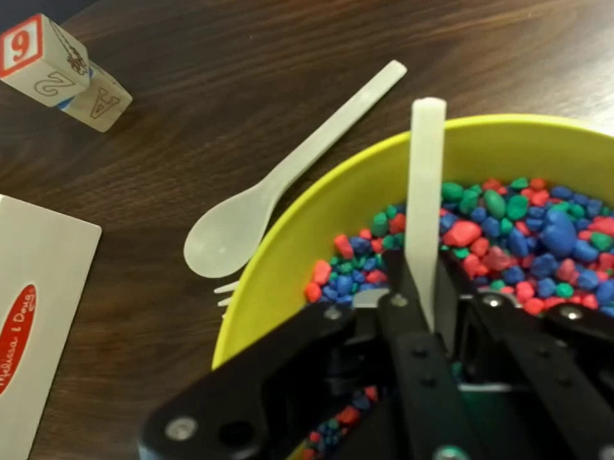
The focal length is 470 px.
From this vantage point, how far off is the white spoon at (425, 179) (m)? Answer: Roughly 0.157 metres from the viewpoint.
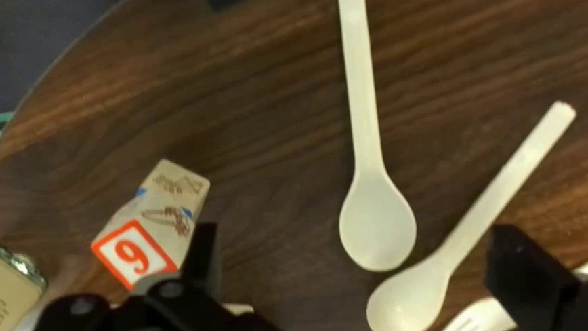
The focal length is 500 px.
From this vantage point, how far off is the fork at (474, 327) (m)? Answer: Roughly 0.277 metres from the viewpoint.
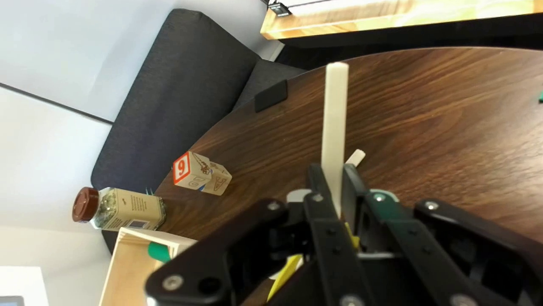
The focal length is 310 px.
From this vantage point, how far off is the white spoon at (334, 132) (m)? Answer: Roughly 0.160 metres from the viewpoint.
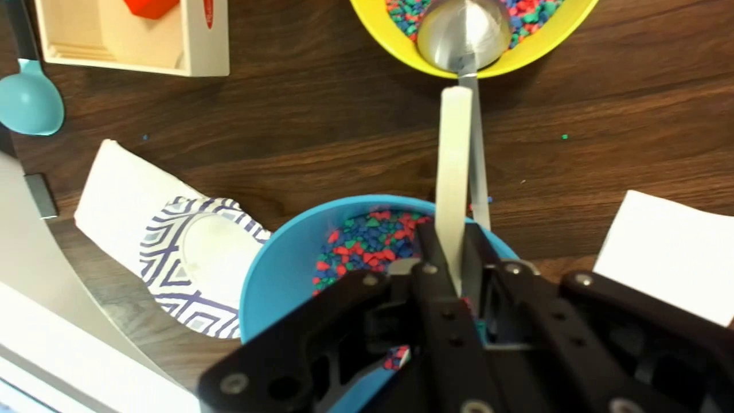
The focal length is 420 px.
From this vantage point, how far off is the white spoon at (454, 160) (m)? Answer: Roughly 0.159 metres from the viewpoint.
